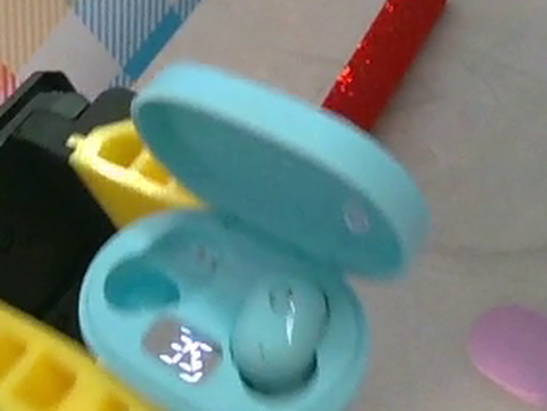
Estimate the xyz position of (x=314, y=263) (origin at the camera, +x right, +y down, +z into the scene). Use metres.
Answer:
(0.008, 0.011, 0.145)

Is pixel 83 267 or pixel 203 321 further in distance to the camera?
pixel 83 267

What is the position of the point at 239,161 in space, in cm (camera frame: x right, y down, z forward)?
(-0.6, -0.8, 13.7)

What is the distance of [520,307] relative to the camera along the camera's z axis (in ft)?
1.32

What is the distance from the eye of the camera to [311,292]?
140mm

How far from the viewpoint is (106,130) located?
179mm

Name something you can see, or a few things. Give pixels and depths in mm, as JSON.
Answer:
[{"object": "open case", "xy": [239, 323], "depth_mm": 137}]

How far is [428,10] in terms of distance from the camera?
57.3cm

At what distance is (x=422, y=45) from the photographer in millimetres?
588

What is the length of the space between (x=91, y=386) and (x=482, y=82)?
0.46m

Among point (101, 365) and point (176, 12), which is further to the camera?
point (176, 12)

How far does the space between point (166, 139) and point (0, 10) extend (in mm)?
630

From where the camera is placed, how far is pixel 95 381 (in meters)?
0.14

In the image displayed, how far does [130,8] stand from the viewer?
79.9 cm

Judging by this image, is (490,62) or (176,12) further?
(176,12)

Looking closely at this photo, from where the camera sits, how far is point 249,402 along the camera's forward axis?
5.11 inches

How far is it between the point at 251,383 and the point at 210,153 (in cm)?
4.2

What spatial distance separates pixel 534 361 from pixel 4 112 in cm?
28.9
